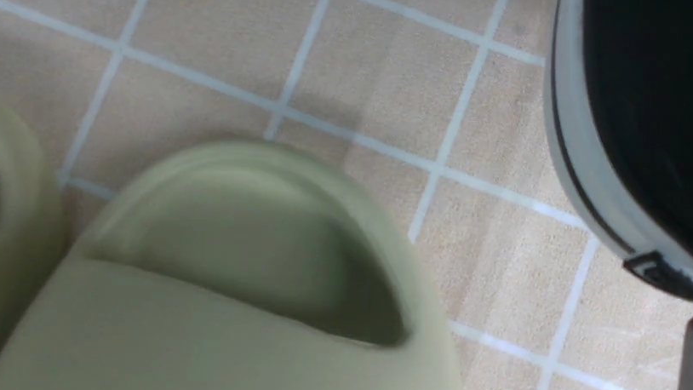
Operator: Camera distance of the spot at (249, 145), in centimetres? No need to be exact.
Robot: Estimated at 20 centimetres.
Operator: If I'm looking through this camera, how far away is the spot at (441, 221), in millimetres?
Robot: I'd estimate 213 millimetres.
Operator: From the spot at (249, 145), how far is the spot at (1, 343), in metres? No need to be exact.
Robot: About 0.07 metres, straight-line.
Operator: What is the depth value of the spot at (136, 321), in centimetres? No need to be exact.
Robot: Roughly 16 centimetres from the viewpoint.
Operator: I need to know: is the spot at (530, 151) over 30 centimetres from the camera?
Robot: no
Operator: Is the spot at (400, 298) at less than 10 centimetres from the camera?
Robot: no
